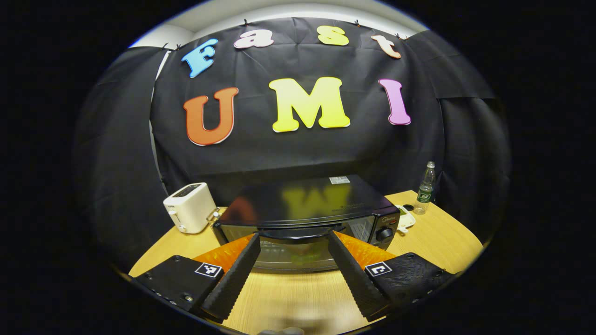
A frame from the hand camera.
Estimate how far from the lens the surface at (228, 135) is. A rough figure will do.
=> 56 cm.
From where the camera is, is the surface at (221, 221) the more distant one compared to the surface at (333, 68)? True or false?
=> False.
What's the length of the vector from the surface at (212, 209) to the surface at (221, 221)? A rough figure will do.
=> 39 cm.
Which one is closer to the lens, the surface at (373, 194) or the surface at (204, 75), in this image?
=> The surface at (373, 194).
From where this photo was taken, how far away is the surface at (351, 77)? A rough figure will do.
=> 53 cm.
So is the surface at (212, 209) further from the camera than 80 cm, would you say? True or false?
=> False.
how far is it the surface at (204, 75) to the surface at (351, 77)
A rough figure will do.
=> 74 cm.
